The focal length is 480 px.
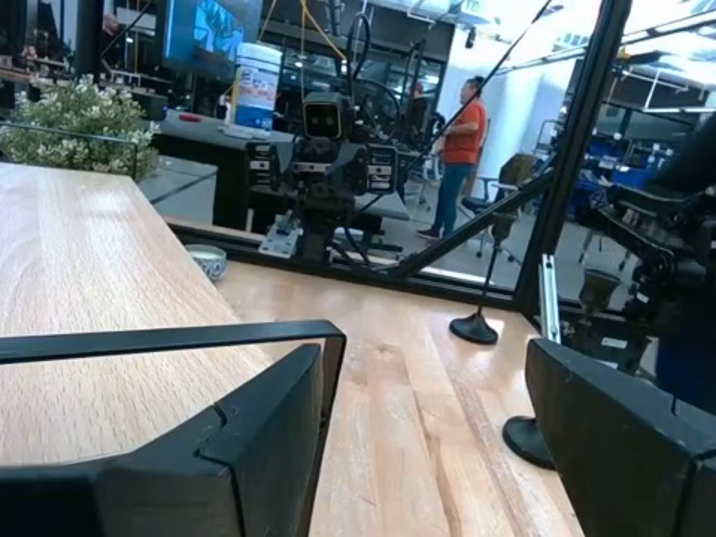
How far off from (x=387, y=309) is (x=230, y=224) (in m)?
0.587

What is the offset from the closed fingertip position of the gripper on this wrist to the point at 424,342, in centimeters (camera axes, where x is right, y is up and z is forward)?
(7.1, -7.4, 50.7)

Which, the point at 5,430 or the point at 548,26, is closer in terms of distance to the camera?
the point at 5,430

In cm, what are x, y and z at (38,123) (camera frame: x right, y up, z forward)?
(-38.6, 17.6, 59.4)

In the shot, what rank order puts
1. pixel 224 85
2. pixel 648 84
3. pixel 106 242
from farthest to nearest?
pixel 648 84
pixel 224 85
pixel 106 242

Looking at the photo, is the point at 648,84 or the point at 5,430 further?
the point at 648,84

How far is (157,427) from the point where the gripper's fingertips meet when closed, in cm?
8.8

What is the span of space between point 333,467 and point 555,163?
0.601m

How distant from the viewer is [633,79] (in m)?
4.080

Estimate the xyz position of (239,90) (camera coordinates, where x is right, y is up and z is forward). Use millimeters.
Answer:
(-309, 466, 1275)

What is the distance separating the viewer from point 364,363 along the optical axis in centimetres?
52.9

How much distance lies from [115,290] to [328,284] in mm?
519

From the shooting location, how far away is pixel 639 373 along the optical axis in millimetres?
832

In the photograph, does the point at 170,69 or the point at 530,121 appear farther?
the point at 530,121

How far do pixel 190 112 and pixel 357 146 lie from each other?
92.8 cm

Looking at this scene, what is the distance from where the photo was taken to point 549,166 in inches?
29.87

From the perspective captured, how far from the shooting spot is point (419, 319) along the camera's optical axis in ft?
2.256

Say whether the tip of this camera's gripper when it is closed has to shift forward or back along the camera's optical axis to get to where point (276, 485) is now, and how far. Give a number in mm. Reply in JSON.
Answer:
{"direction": "back", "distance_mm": 34}

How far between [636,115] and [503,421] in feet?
14.346

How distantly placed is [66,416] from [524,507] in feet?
1.087

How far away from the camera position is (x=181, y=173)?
1.075 m

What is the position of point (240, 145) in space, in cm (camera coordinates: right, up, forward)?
(-26.4, 27.8, 110.5)

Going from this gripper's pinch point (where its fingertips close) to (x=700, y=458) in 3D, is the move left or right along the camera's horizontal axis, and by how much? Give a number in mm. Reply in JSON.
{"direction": "right", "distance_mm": 27}

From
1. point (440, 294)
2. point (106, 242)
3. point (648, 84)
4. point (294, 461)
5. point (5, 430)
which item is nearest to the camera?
point (294, 461)

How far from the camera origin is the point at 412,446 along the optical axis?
0.403m

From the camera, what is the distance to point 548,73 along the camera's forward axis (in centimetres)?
358.0

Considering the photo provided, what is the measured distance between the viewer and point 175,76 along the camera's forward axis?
114.9 cm
